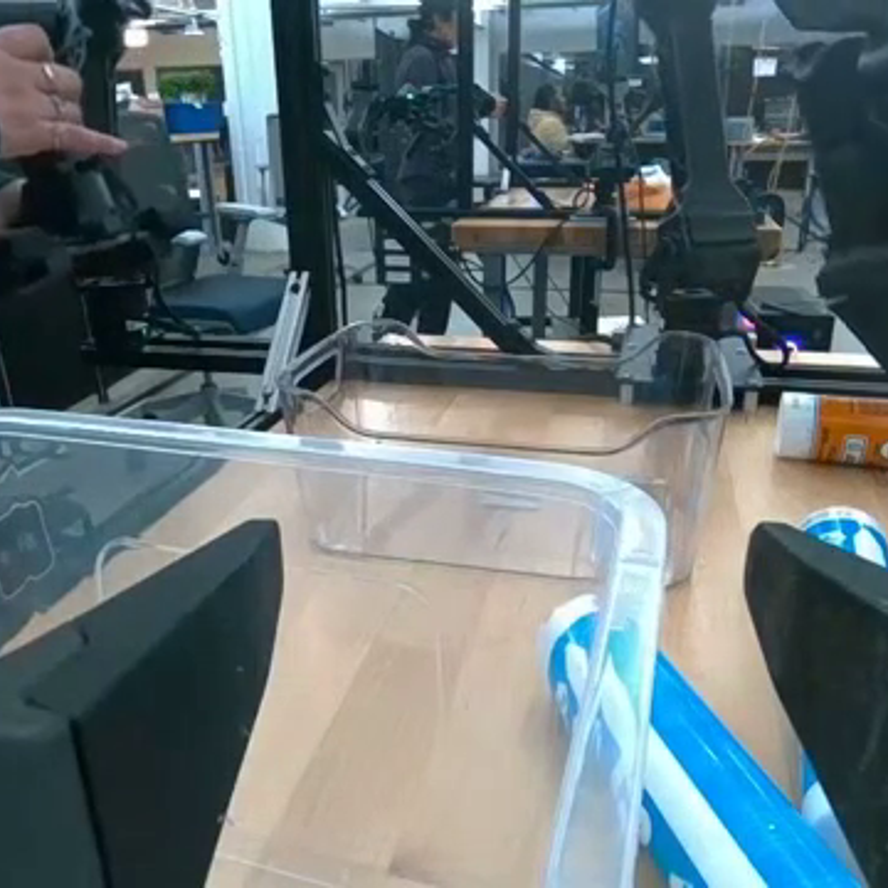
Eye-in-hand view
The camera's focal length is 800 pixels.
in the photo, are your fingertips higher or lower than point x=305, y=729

Higher

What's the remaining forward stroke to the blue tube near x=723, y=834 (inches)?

3.5 inches

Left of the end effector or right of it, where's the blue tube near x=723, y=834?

Right

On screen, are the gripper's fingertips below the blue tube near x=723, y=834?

No

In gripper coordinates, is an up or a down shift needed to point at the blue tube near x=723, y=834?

Down

